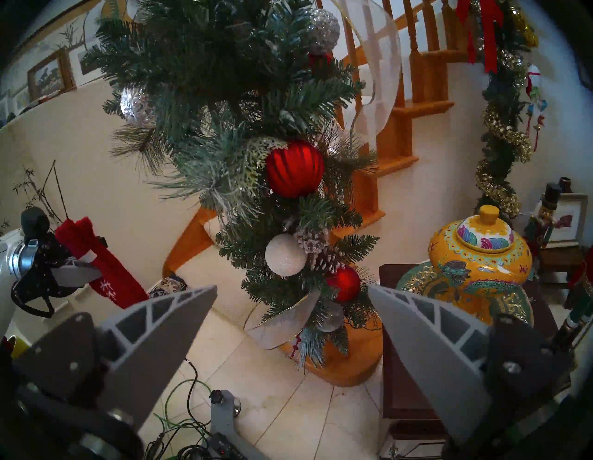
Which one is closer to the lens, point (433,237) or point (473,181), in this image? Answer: point (433,237)
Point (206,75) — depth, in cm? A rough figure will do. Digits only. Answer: 23
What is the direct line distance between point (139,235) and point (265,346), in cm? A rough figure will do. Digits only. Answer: 140
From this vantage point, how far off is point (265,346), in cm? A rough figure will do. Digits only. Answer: 47
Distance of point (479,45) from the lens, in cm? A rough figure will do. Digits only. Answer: 57
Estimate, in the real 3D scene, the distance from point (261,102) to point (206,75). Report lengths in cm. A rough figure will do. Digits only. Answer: 7
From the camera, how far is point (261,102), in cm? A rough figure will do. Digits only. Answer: 27
